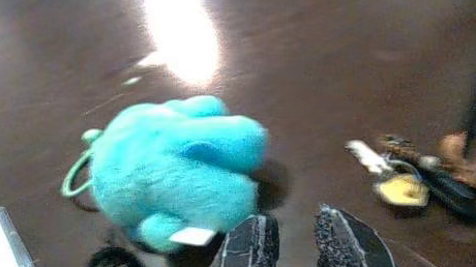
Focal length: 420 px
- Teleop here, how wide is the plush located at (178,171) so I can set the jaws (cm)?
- 9.0 centimeters.
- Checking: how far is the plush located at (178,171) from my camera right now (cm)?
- 19.7 centimeters.
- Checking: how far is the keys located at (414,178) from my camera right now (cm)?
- 20.2 centimeters.
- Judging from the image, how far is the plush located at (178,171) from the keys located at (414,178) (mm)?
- 112 millimeters.
